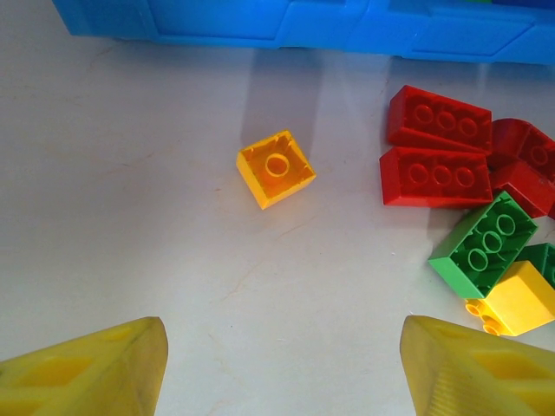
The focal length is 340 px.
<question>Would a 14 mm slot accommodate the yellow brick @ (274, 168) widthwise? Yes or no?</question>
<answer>No.</answer>
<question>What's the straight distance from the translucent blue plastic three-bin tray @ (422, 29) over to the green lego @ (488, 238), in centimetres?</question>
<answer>13.0 cm.</answer>
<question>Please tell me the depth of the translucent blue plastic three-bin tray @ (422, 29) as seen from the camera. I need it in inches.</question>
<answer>7.7 in.</answer>
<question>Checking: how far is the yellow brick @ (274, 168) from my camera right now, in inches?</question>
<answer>7.2 in.</answer>
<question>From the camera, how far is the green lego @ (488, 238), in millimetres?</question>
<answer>205 mm.</answer>
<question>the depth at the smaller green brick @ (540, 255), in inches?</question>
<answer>7.9 in.</answer>
